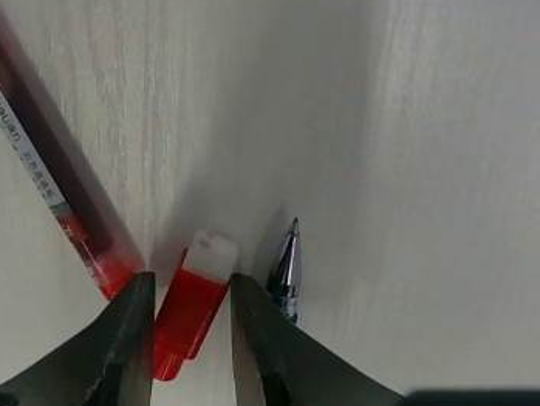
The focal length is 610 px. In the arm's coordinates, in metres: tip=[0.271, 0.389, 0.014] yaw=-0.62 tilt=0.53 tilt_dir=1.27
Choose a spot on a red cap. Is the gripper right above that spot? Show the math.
Red cap: at (195, 296)
Spot straight below the gripper: (192, 290)
Gap right in the picture: about 0.001 m
Gap up in the picture: about -0.002 m
Picture right, in the arm's axes = (cos(yaw), sin(yaw)) = (cos(-0.62), sin(-0.62)) = (0.814, -0.581)
Picture up, in the arm's axes = (-sin(yaw), cos(yaw)) = (0.581, 0.814)
Move = gap right * picture right + gap up * picture up = 0.001 * (0.814, -0.581) + (-0.002) * (0.581, 0.814) = (0.000, -0.002) m
New position = tip + move = (0.271, 0.389) + (0.000, -0.002) = (0.271, 0.387) m
Length of the move = sqrt(0.000^2 + (-0.002)^2) = 0.002 m
Lined up (within 0.02 m)? 0.002 < 0.02, so yes
